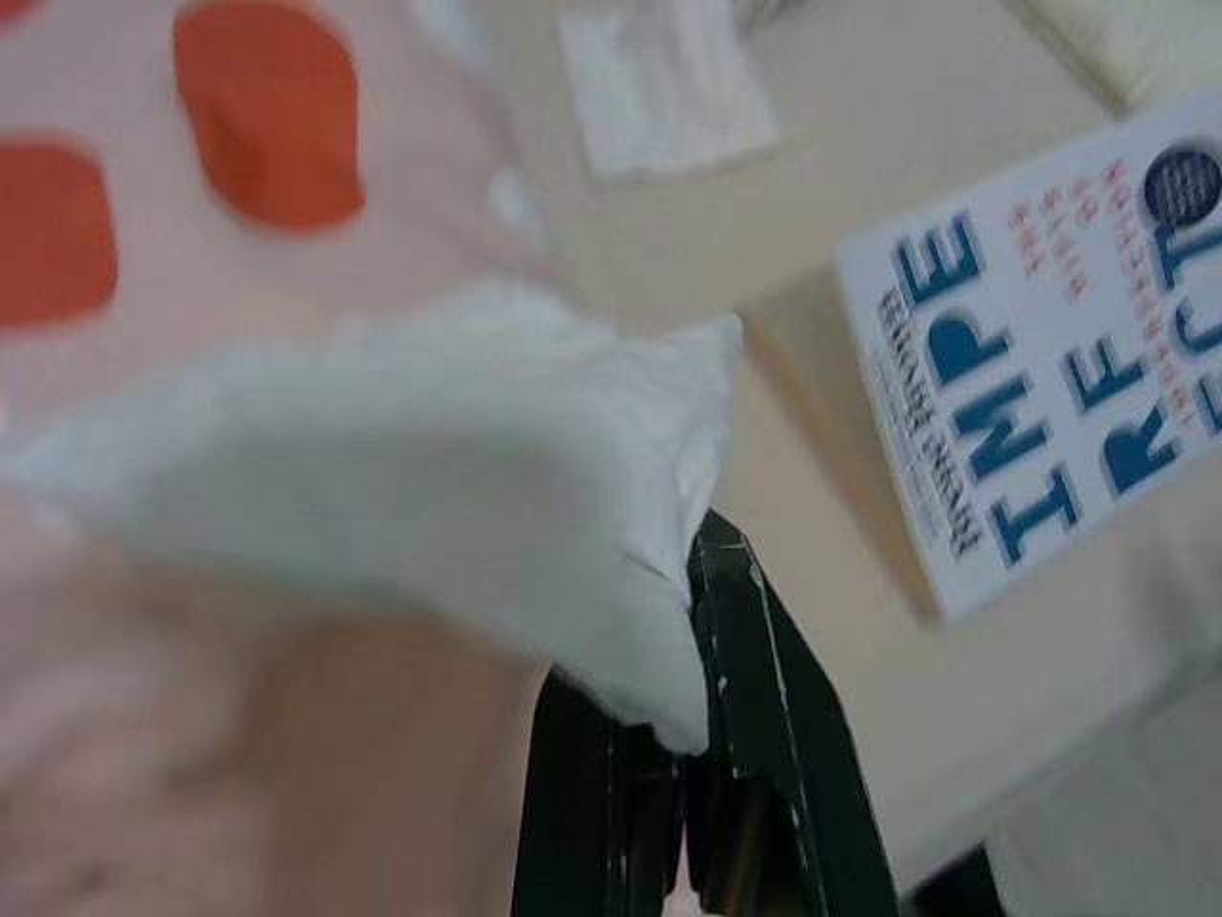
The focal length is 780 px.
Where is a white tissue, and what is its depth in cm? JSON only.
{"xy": [669, 90], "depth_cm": 34.6}
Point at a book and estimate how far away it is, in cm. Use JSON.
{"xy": [1028, 323], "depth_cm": 30.3}
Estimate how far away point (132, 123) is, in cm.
16.7
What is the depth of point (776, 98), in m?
0.37
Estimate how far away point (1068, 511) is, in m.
0.31
